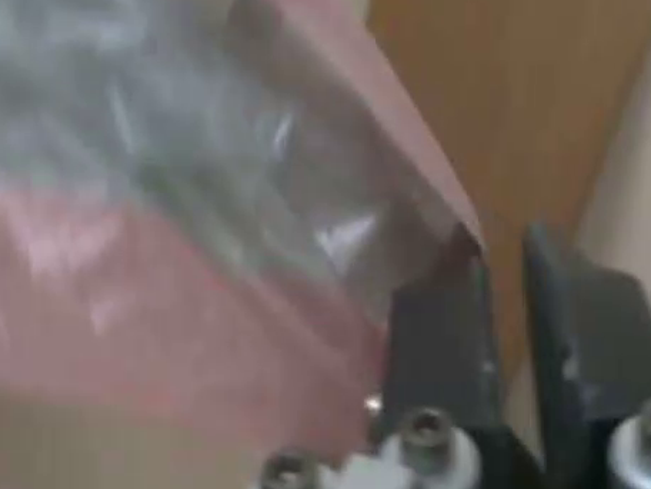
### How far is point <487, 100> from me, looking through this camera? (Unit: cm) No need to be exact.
42 cm

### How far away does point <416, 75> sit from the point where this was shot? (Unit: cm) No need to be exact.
37 cm

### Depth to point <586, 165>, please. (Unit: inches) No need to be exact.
22 in

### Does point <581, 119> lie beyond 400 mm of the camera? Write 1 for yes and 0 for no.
1

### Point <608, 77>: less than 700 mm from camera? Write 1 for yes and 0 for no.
1

